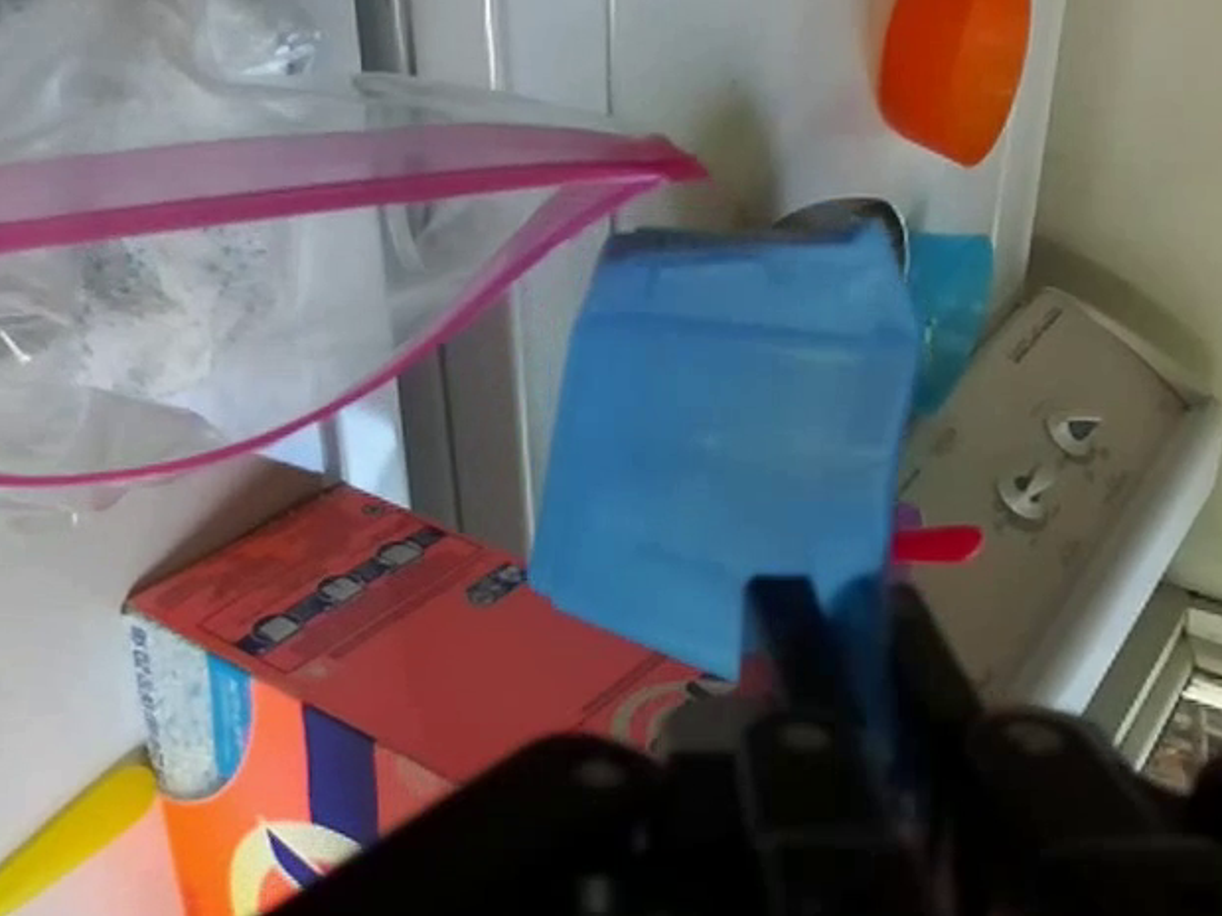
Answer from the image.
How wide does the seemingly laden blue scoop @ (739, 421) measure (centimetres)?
4.5 centimetres, roughly.
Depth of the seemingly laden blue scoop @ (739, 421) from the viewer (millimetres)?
It's 182 millimetres away.
